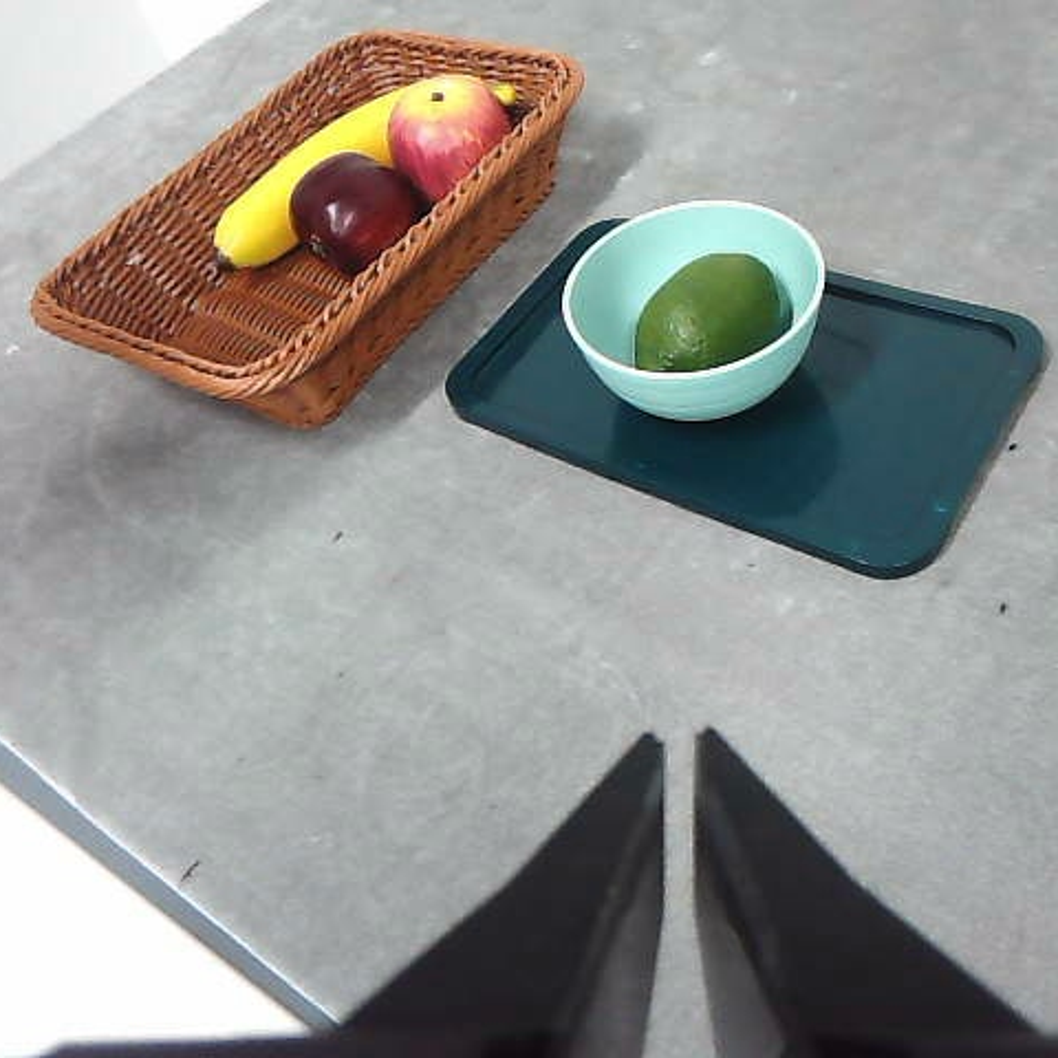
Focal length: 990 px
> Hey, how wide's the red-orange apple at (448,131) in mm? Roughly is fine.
69
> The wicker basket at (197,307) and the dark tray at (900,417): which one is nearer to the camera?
dark tray
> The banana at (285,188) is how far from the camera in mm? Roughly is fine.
570
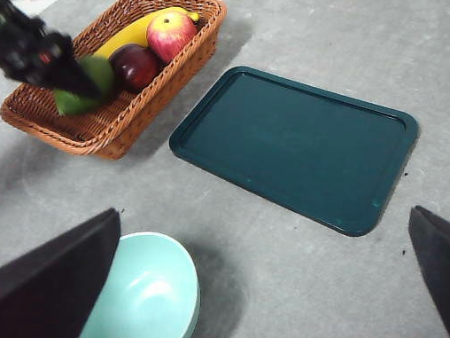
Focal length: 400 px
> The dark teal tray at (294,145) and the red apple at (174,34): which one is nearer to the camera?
dark teal tray
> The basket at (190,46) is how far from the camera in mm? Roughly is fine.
521
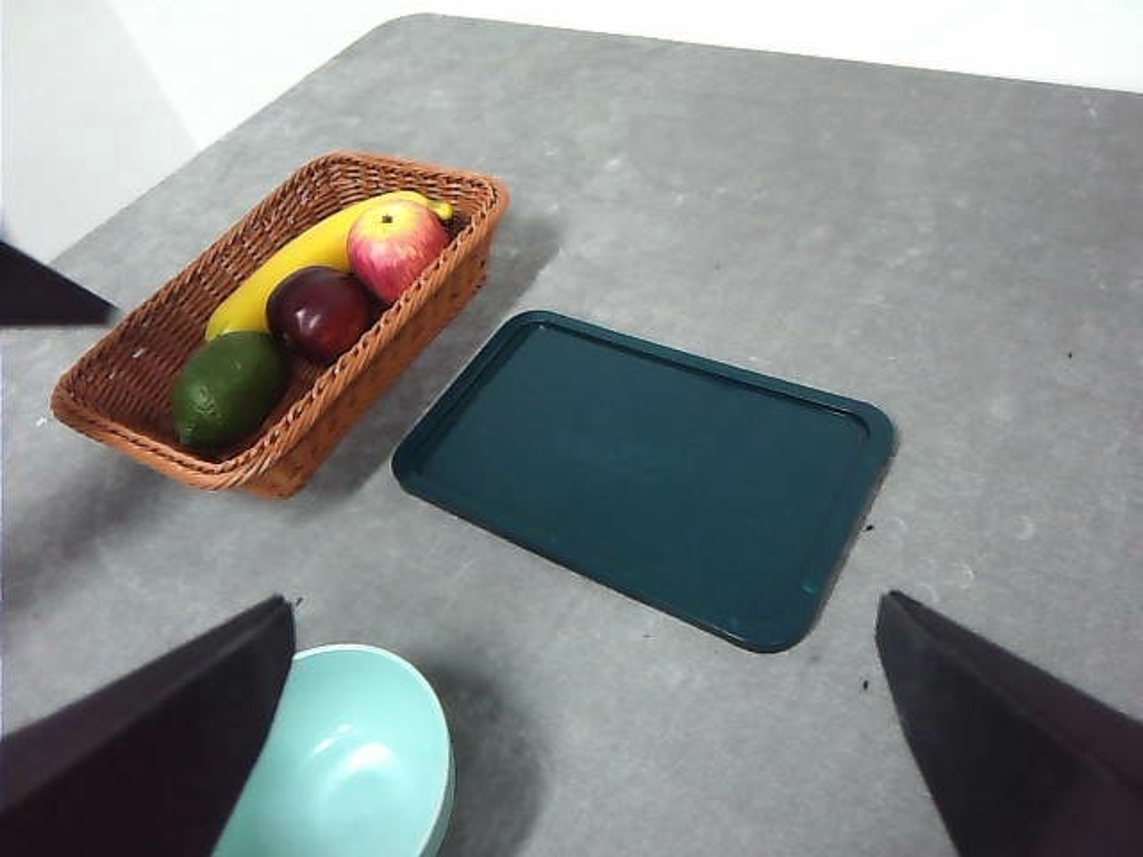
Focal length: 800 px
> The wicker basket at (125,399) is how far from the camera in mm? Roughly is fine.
546
